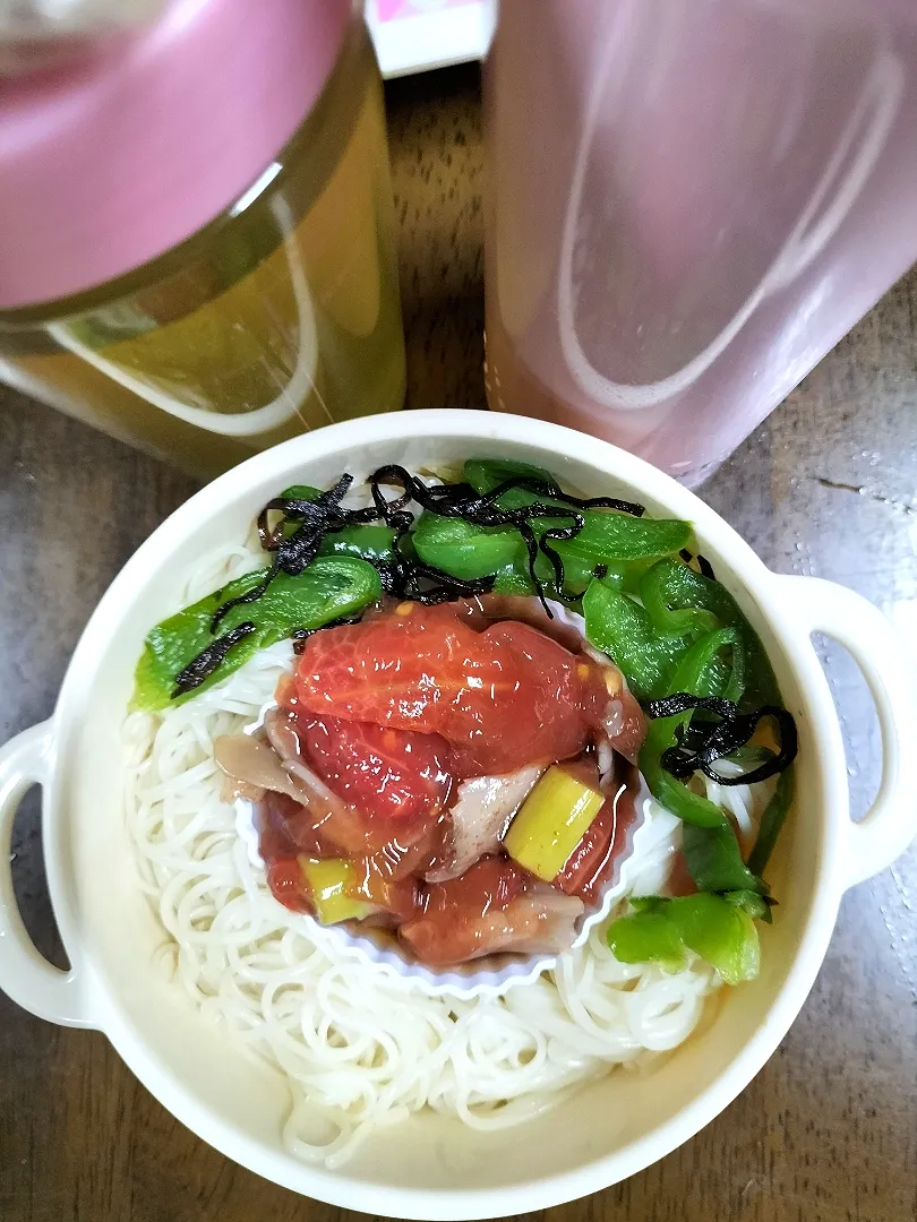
How far away does the white paper liner cup sit from the point where this was shot? Reply in plain English.
Answer:
The distance from the camera to the white paper liner cup is 247 mm.
Can you see whether the point at (721,181) or the bowl rim is farther from the camera? Reply in plain English.
Answer:
Of the point at (721,181) and the bowl rim, the camera is farther from the bowl rim.
What is the distance between the camera and the point at (425,629)? Reply in plain English.
Answer:
The distance between the lens and the point at (425,629) is 232 mm.
